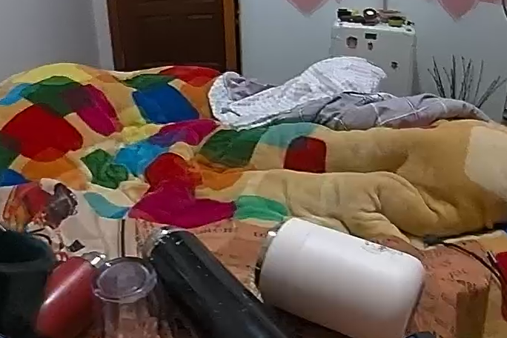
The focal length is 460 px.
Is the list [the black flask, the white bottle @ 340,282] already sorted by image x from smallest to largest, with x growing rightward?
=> yes
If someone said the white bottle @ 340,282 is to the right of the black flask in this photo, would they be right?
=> yes
